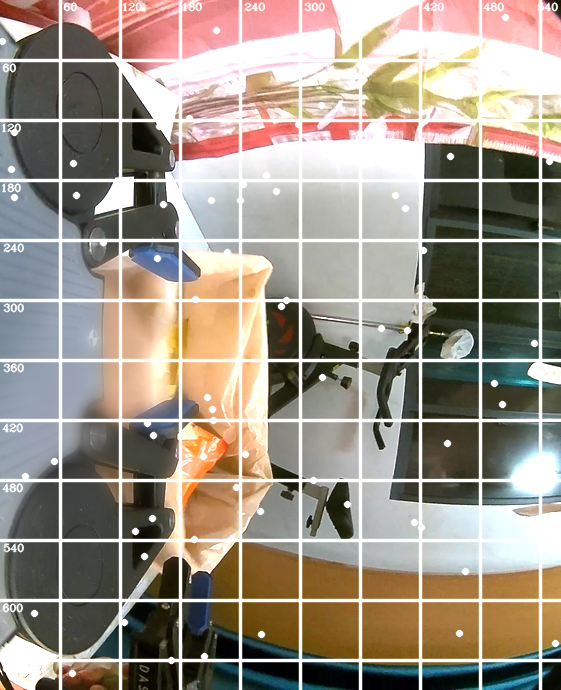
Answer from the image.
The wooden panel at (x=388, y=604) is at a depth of 568 millimetres.
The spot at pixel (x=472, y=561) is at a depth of 942 millimetres.
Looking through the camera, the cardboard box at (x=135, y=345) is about 188 millimetres away.
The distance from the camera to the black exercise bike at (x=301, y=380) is 1355 millimetres.
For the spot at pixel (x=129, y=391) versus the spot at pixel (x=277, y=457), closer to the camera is the spot at pixel (x=129, y=391).
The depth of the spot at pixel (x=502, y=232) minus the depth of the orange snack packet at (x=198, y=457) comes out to 756 millimetres.
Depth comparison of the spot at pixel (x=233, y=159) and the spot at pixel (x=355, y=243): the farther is the spot at pixel (x=355, y=243).
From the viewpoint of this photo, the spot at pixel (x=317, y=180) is 1054 millimetres away.
